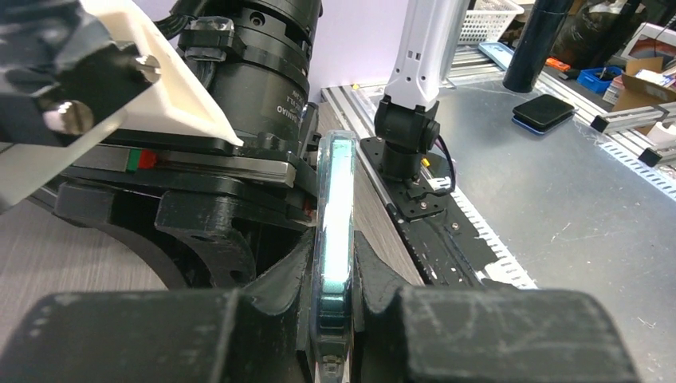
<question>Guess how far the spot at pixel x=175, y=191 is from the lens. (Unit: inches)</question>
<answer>4.0</answer>
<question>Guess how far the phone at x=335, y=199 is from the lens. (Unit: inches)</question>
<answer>4.1</answer>
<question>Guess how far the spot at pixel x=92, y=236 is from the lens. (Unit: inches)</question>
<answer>18.5</answer>
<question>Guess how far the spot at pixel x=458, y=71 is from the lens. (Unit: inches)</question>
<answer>34.7</answer>
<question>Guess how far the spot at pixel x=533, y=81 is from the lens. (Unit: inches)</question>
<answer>31.3</answer>
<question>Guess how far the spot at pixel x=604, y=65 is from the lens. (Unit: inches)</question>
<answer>112.0</answer>
